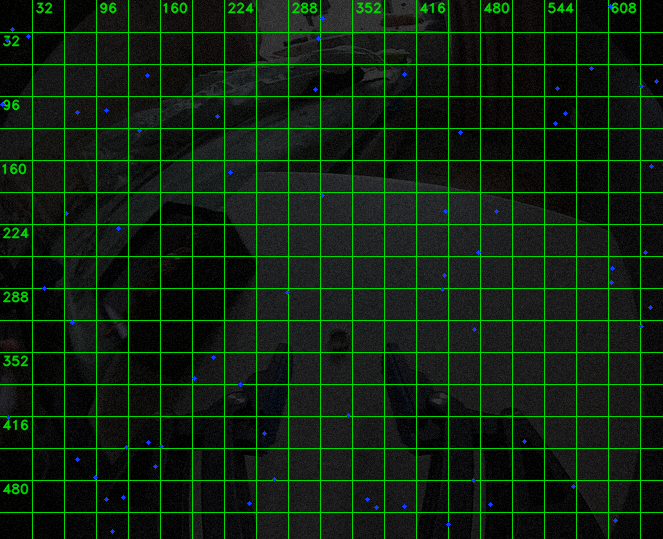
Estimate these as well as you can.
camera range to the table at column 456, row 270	16.0 cm.
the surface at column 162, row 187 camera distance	38.8 cm.
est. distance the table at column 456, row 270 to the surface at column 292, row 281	11.6 cm.
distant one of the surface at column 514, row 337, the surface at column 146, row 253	The surface at column 146, row 253.
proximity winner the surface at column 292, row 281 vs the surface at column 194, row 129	The surface at column 292, row 281.
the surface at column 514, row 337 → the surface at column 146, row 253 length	29.6 cm.
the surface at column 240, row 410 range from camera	7.0 cm.
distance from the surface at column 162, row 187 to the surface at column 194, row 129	31.8 cm.
